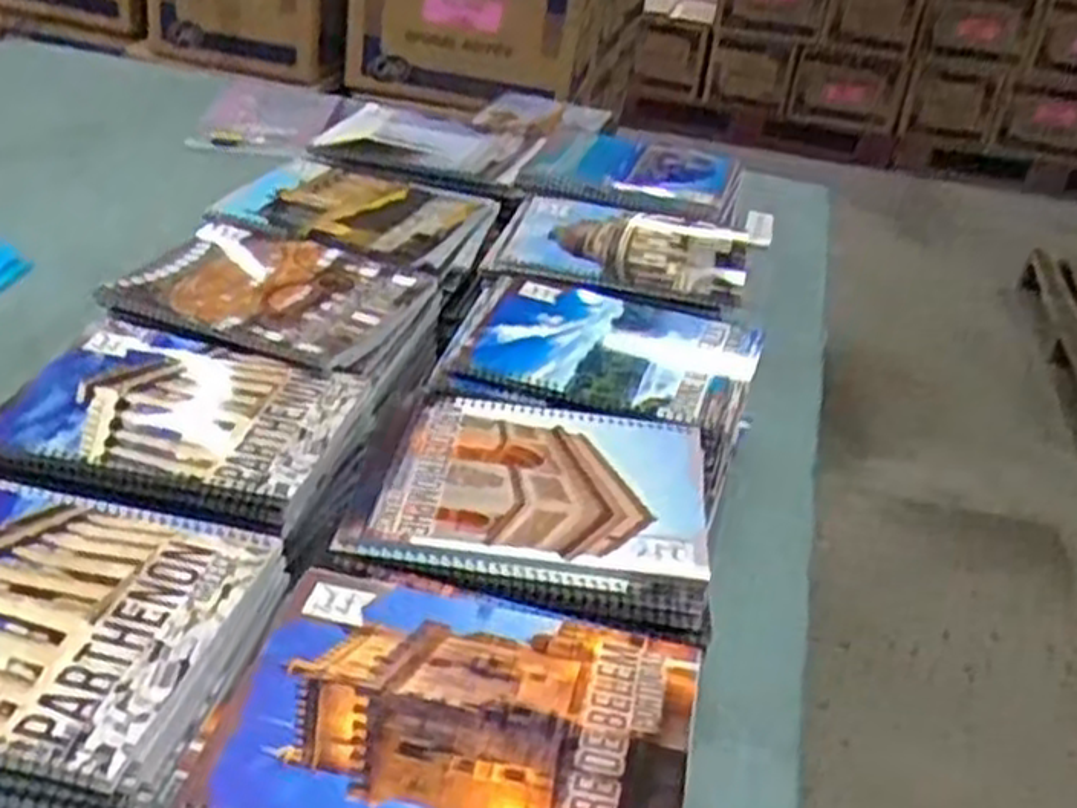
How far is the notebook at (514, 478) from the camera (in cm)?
61.7
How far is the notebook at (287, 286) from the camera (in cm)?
77.7
